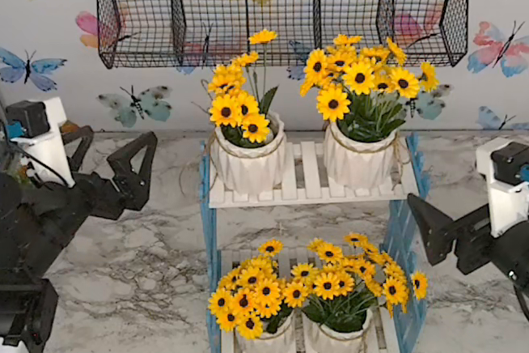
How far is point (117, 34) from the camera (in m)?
1.023
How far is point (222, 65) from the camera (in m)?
0.715
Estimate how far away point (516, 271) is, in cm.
59.0
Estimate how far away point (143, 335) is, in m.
0.960
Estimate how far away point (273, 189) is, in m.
0.783
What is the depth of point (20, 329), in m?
0.532
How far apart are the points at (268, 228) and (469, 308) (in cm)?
36.4
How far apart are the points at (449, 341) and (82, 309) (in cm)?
58.7
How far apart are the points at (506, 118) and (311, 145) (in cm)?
60.6
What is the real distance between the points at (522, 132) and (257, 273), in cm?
74.8
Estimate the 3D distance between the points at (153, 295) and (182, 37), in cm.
42.9
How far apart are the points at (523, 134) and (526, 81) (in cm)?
12.6
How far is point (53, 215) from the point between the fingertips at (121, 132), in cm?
14.1
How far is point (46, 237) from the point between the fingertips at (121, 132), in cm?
16.2
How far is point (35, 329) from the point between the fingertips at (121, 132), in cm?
25.1
